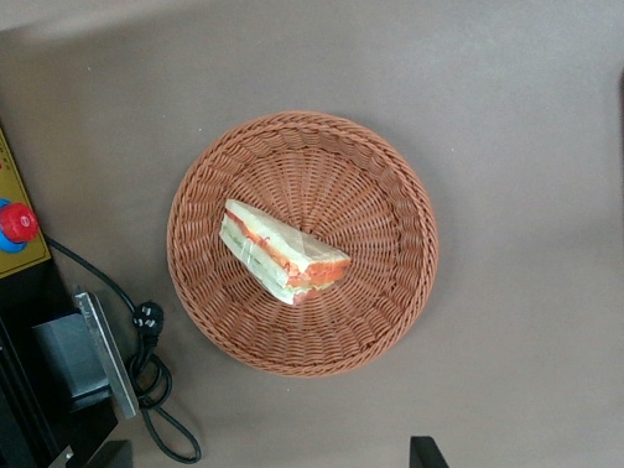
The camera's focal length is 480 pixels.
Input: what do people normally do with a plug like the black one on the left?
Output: connect a device to mains power
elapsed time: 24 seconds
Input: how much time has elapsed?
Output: 24 seconds
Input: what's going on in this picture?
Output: a round brown woven basket with a wedge-shaped sandwich in it sits on a plain grey surface, with a black cable and some equipment with a red button off to the left.
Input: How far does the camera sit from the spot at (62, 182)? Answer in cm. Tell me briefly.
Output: Looks like 58.4 cm.
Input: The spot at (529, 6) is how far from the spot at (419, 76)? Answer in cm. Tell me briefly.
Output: About 13.6 cm apart.
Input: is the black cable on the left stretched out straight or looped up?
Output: looped up
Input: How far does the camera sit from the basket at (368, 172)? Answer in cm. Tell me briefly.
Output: Around 53.6 cm.
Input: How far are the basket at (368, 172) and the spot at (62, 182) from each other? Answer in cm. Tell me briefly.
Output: I'd say 35.9 cm.
